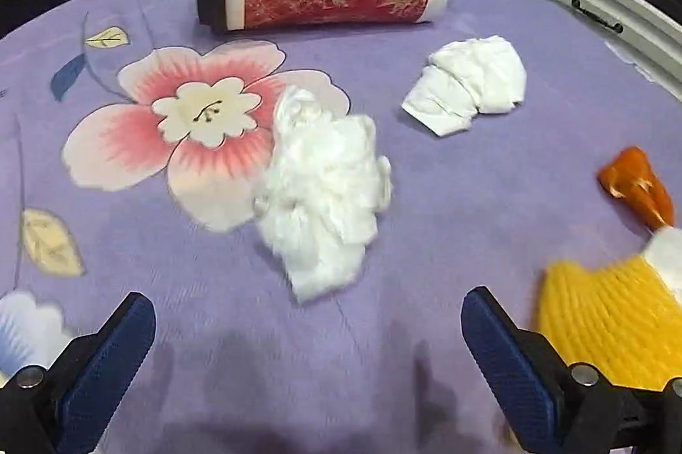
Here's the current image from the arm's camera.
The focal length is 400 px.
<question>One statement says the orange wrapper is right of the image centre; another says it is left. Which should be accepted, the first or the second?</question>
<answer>the first</answer>
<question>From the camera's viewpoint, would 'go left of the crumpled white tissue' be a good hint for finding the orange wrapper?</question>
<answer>no</answer>
